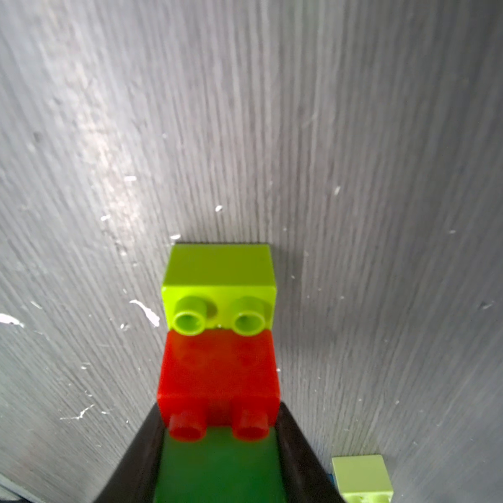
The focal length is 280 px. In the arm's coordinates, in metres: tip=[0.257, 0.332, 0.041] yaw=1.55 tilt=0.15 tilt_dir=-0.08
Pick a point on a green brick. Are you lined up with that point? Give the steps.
Green brick: pixel (218, 471)
Going straight down, the gripper lands at: (230, 338)
Error right in the picture ≈ -0.003 m
Error up in the picture ≈ 0.014 m, ignoring height (the point only appears below the landing spot because of the viewpoint)
Picture right, in the arm's axes = (cos(yaw), sin(yaw)) = (cos(1.55), sin(1.55)) = (0.021, 1.000)
Picture up, in the arm's axes = (-sin(yaw), cos(yaw)) = (-1.000, 0.021)
Move = error right × picture right + error up × picture up = -0.003 × (0.021, 1.000) + 0.014 × (-1.000, 0.021) = (-0.014, -0.003) m
New position = tip + move = (0.257, 0.332) + (-0.014, -0.003) = (0.243, 0.329) m
Distance to move = √((-0.014)² + (-0.003)²) = 0.014 m
Lined up (within 0.02 m)? 0.014 < 0.02, so yes
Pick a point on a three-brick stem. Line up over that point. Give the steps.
Three-brick stem: pixel (218, 370)
Going straight down, the gripper lands at: (230, 338)
Error right in the picture ≈ -0.004 m
Error up in the picture ≈ 0.029 m, ignoring height (the point only appears below the landing spot because of the viewpoint)
Picture right, in the arm's axes = (cos(yaw), sin(yaw)) = (cos(1.55), sin(1.55)) = (0.021, 1.000)
Picture up, in the arm's axes = (-sin(yaw), cos(yaw)) = (-1.000, 0.021)
Move = error right × picture right + error up × picture up = -0.004 × (0.021, 1.000) + 0.029 × (-1.000, 0.021) = (-0.029, -0.003) m
New position = tip + move = (0.257, 0.332) + (-0.029, -0.003) = (0.228, 0.329) m
Distance to move = √((-0.029)² + (-0.003)²) = 0.029 m
Lined up to begin with (within 0.02 m)? 0.029 ≥ 0.02, so no
